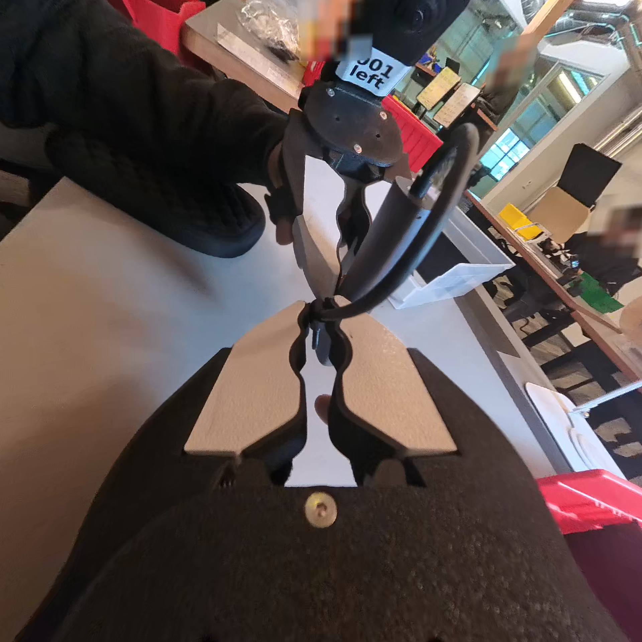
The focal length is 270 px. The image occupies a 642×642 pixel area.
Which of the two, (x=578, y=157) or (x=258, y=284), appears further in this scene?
(x=578, y=157)

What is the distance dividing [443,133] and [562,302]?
86.66 inches

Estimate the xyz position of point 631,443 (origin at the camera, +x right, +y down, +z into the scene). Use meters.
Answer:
(1.965, 0.776, 1.705)

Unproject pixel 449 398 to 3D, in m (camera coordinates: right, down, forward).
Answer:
(0.036, 0.022, 0.076)

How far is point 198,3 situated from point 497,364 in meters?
1.05

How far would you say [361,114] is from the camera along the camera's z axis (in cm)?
18.0

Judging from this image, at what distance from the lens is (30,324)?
151mm

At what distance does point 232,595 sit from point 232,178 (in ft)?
1.00

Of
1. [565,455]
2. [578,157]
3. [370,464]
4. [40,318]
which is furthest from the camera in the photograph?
[578,157]

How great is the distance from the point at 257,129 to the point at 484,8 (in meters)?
7.11

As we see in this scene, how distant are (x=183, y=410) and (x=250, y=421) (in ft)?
0.06

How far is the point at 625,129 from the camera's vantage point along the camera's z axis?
12.172ft

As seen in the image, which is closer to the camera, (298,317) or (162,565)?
(162,565)

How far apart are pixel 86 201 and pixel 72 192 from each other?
1.2 centimetres

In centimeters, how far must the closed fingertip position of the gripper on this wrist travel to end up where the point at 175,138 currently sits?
22.2

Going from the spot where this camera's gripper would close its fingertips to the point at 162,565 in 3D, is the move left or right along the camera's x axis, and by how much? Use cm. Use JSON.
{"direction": "left", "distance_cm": 2.5}

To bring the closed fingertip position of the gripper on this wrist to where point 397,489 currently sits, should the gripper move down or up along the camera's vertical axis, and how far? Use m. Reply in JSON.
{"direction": "down", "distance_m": 0.041}

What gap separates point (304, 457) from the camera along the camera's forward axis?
186 millimetres

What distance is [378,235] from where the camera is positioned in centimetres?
11.7

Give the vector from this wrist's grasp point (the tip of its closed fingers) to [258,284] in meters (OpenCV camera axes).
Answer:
(-0.061, -0.028, 0.122)

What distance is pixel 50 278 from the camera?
171 mm

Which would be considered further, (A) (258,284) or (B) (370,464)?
(A) (258,284)

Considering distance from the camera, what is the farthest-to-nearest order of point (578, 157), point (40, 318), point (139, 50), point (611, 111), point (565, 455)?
point (611, 111) > point (578, 157) > point (565, 455) > point (139, 50) > point (40, 318)

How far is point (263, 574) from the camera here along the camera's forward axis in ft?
0.14

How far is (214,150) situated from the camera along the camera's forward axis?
24.7cm

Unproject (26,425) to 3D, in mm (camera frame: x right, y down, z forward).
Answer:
(-139, 49, 127)

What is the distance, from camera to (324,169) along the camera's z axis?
0.541 feet
